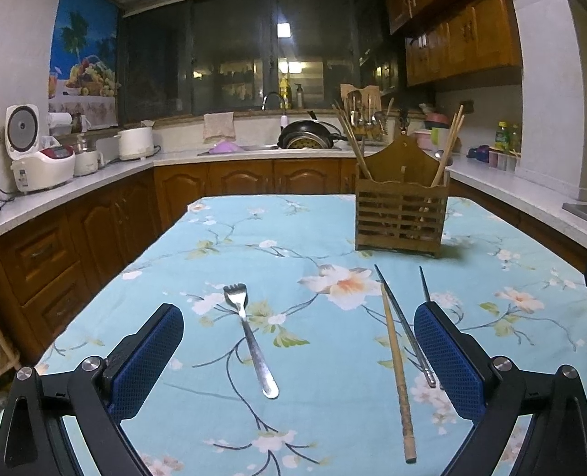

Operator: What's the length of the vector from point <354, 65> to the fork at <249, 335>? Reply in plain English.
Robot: The real-world distance between point <354, 65> and the fork at <249, 335> is approximately 85.3 in.
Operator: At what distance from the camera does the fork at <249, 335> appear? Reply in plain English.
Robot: In camera coordinates, the fork at <249, 335> has a depth of 10.7 in.
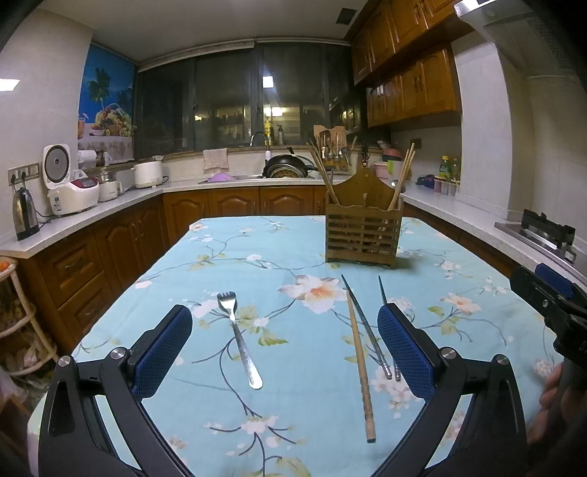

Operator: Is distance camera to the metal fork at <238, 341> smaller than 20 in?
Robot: Yes.
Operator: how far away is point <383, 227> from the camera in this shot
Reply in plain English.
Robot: The distance from the camera to point <383, 227> is 15.3 in.
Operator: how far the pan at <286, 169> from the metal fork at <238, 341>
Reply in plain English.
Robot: The distance separating the pan at <286, 169> and the metal fork at <238, 341> is roughly 54.5 in.
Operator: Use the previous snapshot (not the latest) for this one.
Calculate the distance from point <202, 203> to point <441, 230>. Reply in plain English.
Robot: The 3D distance between point <202, 203> and point <441, 230> comes to 22.8 in.
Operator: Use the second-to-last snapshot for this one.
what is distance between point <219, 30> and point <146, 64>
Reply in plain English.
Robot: The 3D distance between point <219, 30> and point <146, 64> comes to 27.2 in.
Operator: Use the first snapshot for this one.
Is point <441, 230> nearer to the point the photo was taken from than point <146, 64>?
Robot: Yes.
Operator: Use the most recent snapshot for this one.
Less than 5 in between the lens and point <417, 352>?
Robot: Yes.
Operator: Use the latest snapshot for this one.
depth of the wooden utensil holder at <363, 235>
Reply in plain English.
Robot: The camera is separated from the wooden utensil holder at <363, 235> by 16.0 in.
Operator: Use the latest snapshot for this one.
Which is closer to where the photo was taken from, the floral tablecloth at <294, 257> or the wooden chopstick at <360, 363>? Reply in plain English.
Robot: For the floral tablecloth at <294, 257> versus the wooden chopstick at <360, 363>, closer to the camera is the wooden chopstick.
